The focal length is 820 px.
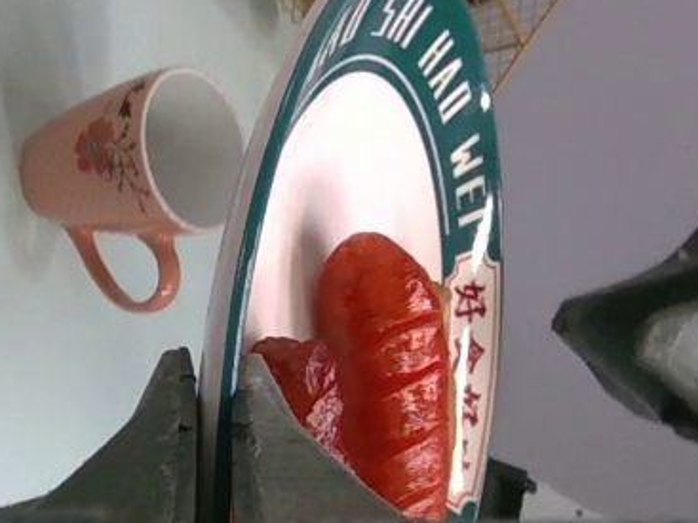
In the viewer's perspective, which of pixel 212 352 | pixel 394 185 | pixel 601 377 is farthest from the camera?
pixel 601 377

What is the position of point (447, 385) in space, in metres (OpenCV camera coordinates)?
(0.022, 0.029, 0.195)

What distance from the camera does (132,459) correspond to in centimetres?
9.1

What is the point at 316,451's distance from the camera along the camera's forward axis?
9.7 centimetres

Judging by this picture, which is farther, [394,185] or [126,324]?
[126,324]

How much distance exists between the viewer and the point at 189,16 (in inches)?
21.85

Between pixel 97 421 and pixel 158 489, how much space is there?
40.2cm

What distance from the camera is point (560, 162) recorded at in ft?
2.939

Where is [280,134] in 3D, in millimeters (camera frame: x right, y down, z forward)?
(-12, -21, 133)

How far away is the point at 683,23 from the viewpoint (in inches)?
32.92

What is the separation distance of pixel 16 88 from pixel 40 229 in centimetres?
7.7

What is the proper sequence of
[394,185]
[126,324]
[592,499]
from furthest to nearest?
[592,499] > [126,324] > [394,185]

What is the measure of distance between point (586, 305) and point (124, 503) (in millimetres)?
260

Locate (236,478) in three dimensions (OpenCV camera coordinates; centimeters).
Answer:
(-1.3, 2.4, 8.9)

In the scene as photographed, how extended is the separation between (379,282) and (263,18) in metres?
0.494

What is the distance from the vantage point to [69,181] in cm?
38.9

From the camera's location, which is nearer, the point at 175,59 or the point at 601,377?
the point at 601,377

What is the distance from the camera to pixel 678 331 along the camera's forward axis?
0.943ft

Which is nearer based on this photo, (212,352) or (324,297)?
(212,352)

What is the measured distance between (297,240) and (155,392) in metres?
0.071

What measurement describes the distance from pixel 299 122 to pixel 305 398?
0.188ft

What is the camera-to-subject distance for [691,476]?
0.842m

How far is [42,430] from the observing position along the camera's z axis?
423 mm
